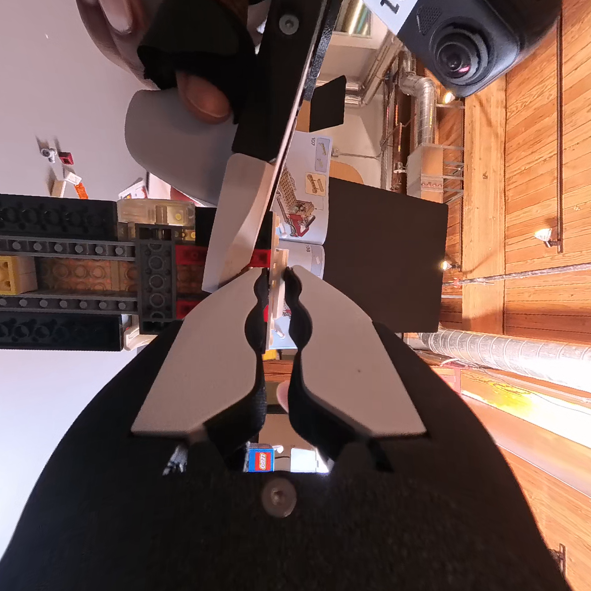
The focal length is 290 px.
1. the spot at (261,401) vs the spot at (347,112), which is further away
the spot at (347,112)
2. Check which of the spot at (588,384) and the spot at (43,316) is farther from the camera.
the spot at (588,384)
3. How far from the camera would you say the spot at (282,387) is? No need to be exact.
94 centimeters
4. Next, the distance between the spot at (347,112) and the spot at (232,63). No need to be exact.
581 centimeters
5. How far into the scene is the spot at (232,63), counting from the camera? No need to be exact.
8 centimeters
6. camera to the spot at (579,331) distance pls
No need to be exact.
245 centimeters
